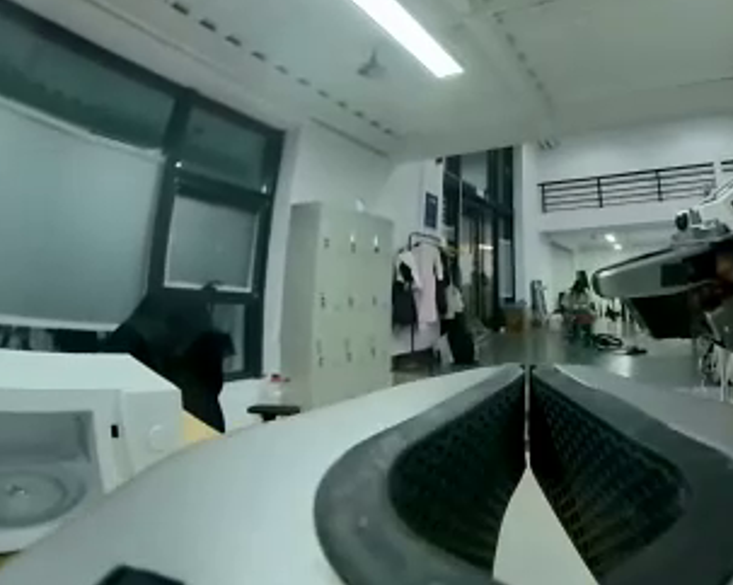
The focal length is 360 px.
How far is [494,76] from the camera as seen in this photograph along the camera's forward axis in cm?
256.2

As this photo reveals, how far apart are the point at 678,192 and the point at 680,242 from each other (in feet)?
17.502

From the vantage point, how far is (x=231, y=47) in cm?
266.8

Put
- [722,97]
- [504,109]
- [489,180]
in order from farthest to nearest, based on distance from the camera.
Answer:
[489,180] > [504,109] > [722,97]

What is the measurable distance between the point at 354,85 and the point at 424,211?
212.8 cm

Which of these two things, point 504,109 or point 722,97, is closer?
point 722,97

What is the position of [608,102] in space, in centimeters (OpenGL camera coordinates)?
(208.8, 168.3, -246.7)

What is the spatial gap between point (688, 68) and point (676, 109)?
40.2cm

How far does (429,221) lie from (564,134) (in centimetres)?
235.4

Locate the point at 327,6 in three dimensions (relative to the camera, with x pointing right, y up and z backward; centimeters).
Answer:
(-41.4, 181.2, -206.3)

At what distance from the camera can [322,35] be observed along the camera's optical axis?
2408 millimetres

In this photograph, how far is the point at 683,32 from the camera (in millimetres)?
1389

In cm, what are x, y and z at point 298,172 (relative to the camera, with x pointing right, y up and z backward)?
(-66.2, 105.9, -343.5)

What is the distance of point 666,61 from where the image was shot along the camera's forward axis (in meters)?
1.752

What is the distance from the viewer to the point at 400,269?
4.338 metres

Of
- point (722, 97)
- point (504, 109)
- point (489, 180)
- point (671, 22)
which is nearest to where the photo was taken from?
point (671, 22)

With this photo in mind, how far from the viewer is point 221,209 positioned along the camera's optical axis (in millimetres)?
3332

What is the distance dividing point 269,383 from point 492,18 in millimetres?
3143

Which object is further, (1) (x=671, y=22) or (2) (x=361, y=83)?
(2) (x=361, y=83)

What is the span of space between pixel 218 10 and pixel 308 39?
0.686 m

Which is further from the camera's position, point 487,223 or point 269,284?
point 487,223

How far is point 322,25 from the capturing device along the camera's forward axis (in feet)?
7.507

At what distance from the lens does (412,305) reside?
4.299 meters
